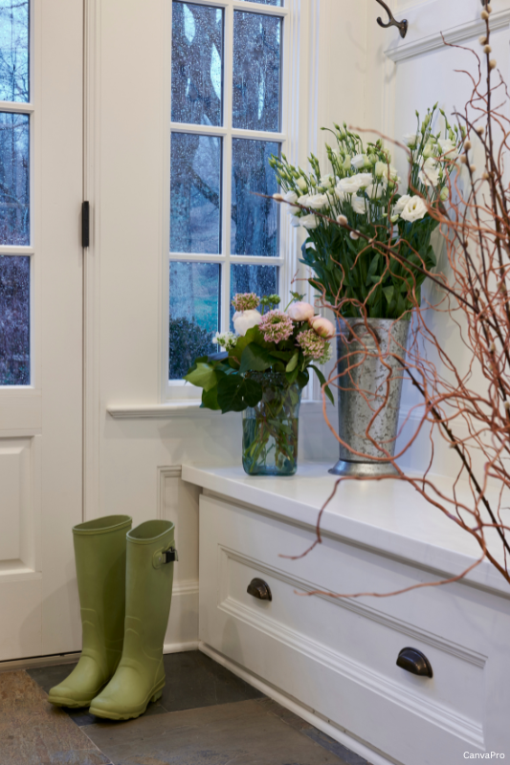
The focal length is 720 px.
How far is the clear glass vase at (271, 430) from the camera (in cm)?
207.2
